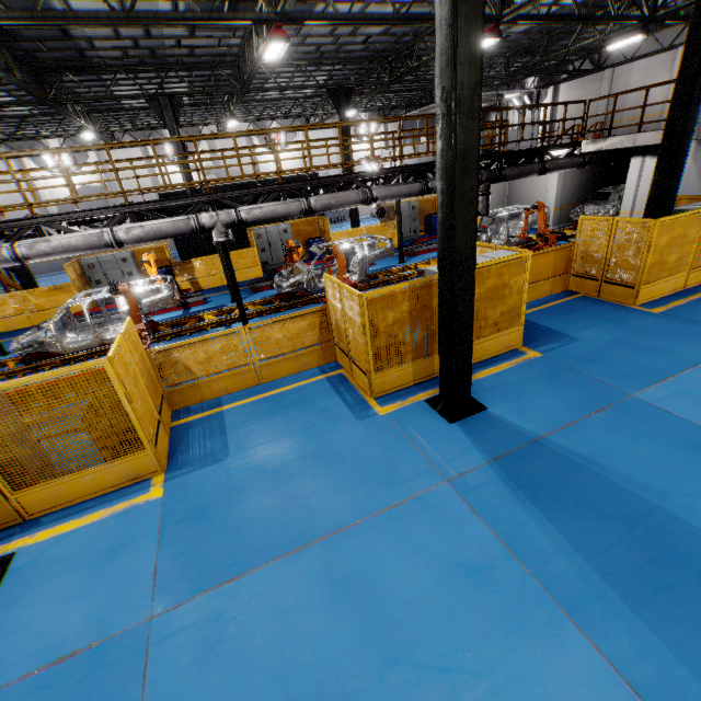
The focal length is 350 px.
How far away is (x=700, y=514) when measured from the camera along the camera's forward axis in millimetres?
4230

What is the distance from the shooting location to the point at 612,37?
15.2 metres

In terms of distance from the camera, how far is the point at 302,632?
364cm

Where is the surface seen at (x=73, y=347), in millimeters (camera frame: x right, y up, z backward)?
(-8328, 82, -10555)

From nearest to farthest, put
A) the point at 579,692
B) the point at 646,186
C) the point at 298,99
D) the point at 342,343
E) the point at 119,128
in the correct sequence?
the point at 579,692, the point at 342,343, the point at 646,186, the point at 119,128, the point at 298,99

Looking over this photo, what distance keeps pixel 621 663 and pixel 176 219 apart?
36.0 feet

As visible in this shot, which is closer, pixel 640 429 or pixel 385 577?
pixel 385 577

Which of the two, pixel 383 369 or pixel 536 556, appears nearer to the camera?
pixel 536 556

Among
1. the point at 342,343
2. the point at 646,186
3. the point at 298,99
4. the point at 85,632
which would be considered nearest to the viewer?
the point at 85,632

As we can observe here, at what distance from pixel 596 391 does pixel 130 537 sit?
8.07 m

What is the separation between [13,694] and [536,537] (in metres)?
5.74

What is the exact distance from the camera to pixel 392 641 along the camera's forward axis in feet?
11.4

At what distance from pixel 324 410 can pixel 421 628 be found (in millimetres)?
4064

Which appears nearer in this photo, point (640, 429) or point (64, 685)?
point (64, 685)

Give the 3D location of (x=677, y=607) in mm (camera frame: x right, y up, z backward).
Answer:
(3207, -2519, -3438)

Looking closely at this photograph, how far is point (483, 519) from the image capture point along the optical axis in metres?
4.52

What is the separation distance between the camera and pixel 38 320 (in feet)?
50.0

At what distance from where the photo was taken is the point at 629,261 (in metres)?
9.41

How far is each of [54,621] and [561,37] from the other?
28.5m

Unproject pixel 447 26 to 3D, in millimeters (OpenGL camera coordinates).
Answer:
(1134, 3788, -4102)

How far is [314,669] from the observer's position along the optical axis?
11.0 feet

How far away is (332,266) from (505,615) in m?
15.2

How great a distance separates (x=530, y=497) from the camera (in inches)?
186
